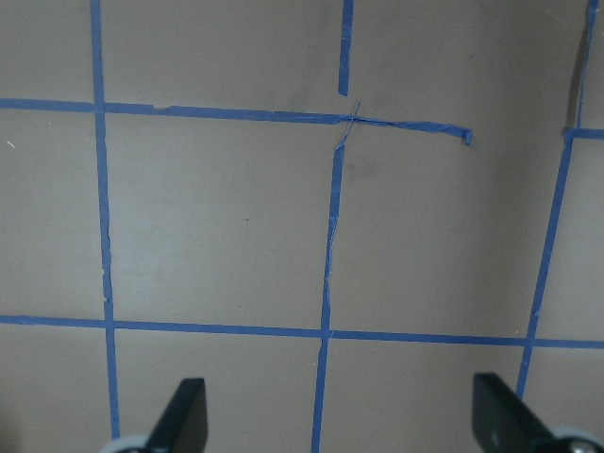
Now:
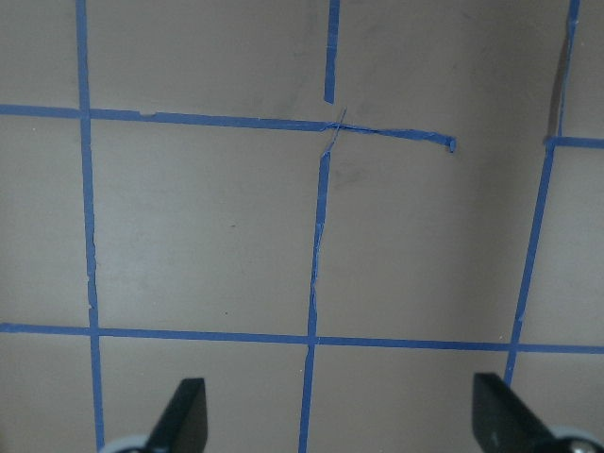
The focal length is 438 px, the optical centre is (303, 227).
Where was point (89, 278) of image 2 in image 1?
[104, 271]
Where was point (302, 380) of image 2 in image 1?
[315, 374]
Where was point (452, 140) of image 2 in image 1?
[468, 132]
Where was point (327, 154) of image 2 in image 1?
[341, 147]
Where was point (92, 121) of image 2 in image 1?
[107, 115]
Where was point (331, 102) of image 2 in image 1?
[345, 94]
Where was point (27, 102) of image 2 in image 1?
[43, 96]
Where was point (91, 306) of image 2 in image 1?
[106, 298]
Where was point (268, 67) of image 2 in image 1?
[282, 59]
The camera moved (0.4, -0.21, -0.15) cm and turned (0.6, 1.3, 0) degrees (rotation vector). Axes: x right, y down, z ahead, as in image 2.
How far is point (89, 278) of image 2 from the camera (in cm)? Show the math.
Match in image 1: (104, 271)
Lens distortion: small
Corrected for the turn = (104, 271) rotated by (-0.6, -1.3, 0) degrees = (92, 276)
Parallax in x = 92 − 89 = 3 px, too small to triangulate
Depth ≈ 47.8 cm
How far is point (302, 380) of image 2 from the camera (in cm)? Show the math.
Match in image 1: (315, 374)
Lens distortion: small
Corrected for the turn = (315, 374) rotated by (-0.6, -1.3, 0) degrees = (305, 379)
Parallax in x = 305 − 302 = 3 px, too small to triangulate
Depth ≈ 51.4 cm
